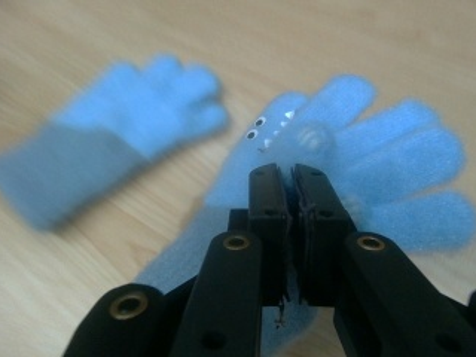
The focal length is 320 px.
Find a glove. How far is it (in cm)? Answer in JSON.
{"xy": [146, 109], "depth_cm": 18.7}
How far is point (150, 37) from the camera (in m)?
0.23
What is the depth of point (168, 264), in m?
0.15
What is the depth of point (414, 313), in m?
0.05
